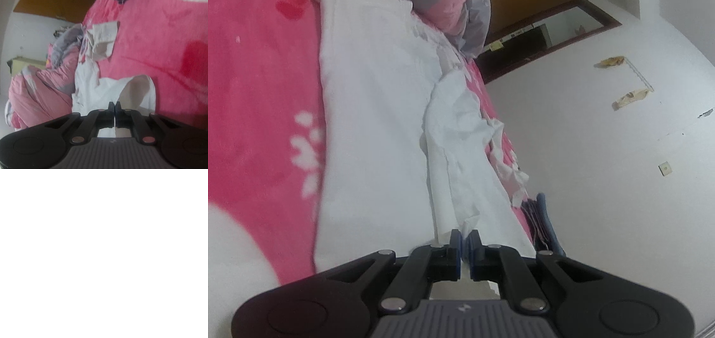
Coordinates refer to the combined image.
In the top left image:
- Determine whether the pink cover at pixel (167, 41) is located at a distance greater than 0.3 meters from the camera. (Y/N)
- N
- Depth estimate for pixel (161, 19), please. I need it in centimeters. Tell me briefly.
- The camera is separated from pixel (161, 19) by 14.8 centimeters.
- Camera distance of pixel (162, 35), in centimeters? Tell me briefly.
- The z-distance from the camera to pixel (162, 35) is 14.6 centimeters.
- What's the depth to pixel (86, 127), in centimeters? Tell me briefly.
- From the lens, pixel (86, 127) is about 7.3 centimeters away.
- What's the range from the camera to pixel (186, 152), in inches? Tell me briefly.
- Pixel (186, 152) is at a depth of 1.7 inches.
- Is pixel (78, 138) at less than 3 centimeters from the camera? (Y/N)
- N
